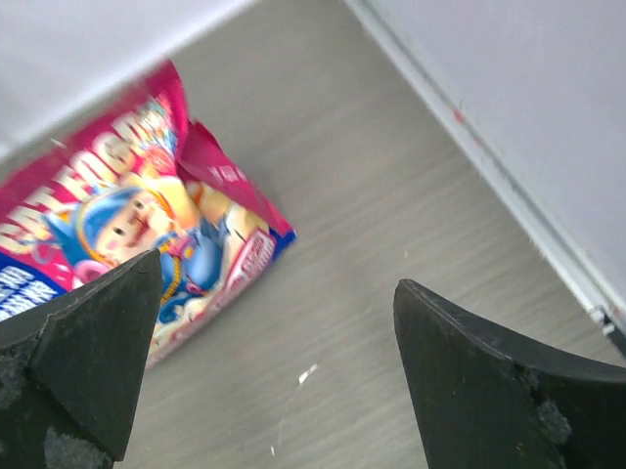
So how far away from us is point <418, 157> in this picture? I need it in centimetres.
~53.1 centimetres.
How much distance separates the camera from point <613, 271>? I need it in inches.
~17.3 inches.
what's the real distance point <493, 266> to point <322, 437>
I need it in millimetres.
~260 millimetres.
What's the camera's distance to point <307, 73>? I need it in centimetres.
~60.7 centimetres.
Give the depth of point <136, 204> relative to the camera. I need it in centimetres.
~32.7 centimetres.
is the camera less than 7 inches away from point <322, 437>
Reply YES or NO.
NO.
